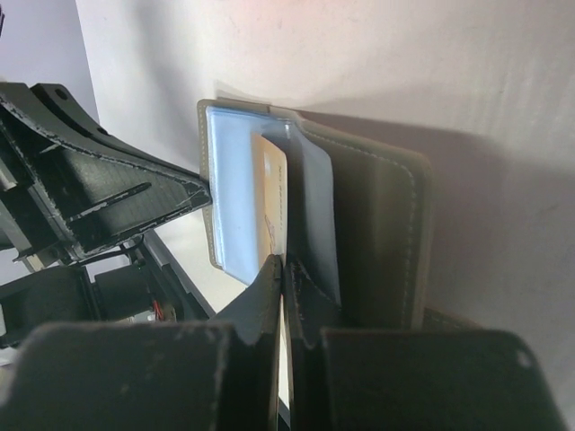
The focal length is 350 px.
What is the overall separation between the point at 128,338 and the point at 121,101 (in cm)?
43.0

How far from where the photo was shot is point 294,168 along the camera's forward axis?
137 millimetres

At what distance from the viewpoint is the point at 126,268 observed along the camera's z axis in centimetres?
42.3

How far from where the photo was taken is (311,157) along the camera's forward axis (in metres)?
0.121

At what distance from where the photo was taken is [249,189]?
0.577 ft

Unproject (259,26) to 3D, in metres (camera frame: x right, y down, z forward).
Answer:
(-0.015, -0.089, 0.160)

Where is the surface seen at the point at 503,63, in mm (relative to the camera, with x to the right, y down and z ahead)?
(53, -39, 87)

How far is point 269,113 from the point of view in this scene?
0.535 feet

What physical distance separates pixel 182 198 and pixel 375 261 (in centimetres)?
13.2

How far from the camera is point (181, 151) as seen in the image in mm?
276

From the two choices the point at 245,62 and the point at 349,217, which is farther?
the point at 245,62

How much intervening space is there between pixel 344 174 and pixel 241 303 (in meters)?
0.054

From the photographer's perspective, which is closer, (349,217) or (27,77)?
(349,217)

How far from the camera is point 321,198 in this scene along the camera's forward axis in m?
0.118

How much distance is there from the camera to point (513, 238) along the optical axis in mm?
93

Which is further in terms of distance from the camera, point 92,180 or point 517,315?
point 92,180

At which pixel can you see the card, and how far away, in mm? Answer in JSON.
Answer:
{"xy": [270, 192], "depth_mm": 144}

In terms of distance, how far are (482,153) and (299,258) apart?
0.239ft
